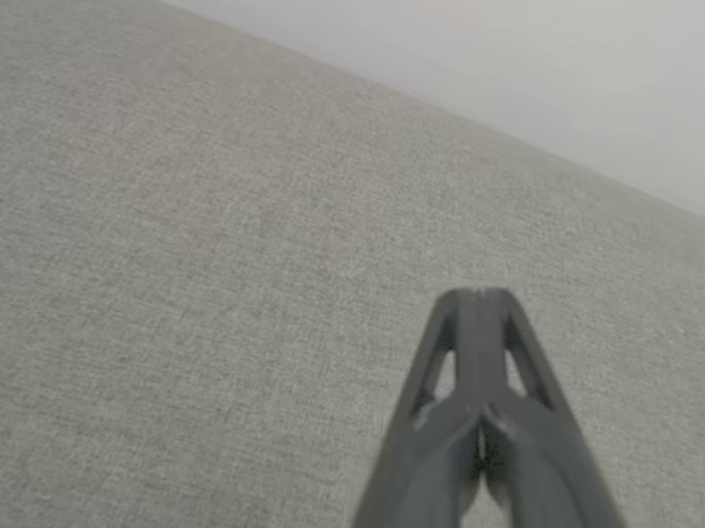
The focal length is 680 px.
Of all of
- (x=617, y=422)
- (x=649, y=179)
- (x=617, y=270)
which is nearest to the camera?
(x=617, y=422)

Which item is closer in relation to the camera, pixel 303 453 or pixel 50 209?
pixel 303 453

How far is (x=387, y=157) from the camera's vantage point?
356mm

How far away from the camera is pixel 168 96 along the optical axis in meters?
0.345

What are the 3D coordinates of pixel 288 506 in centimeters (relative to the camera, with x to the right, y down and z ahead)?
(-1.8, 6.9, 20.4)

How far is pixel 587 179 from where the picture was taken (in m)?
0.409

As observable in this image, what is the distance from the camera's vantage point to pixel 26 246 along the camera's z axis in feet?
0.818

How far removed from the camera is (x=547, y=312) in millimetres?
289

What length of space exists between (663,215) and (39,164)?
0.338 metres

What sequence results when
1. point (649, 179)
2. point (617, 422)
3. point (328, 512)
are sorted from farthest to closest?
point (649, 179) > point (617, 422) > point (328, 512)

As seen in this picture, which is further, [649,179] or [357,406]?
[649,179]

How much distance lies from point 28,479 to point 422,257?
6.37 inches

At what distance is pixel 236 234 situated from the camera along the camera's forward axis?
27.7cm

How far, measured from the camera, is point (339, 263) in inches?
10.99

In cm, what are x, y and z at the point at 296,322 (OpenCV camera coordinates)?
(-2.0, 2.1, 25.1)

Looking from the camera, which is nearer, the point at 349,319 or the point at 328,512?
the point at 328,512

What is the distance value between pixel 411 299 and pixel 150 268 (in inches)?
3.78

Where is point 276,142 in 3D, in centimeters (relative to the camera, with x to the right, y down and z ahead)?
(-3.7, -6.0, 33.7)

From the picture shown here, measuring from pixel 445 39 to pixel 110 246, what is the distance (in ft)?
1.291

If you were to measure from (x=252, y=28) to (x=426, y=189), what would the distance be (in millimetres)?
315

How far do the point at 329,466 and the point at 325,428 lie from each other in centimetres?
1.3

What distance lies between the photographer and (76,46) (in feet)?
1.198

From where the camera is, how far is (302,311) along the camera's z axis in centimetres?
25.6
